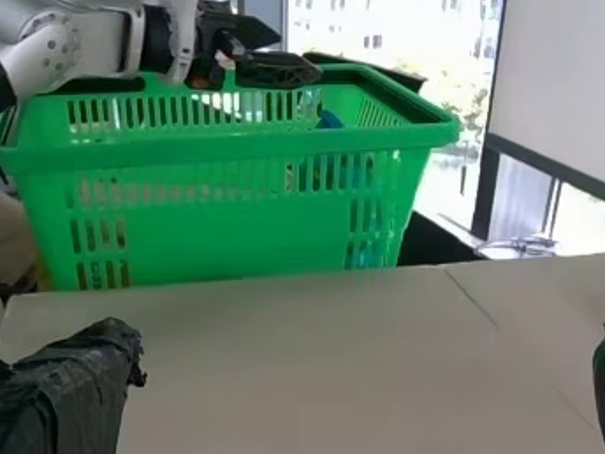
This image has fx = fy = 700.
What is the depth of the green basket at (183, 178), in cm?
53.7
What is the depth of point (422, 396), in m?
0.41
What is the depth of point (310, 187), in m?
0.54
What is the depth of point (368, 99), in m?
0.73
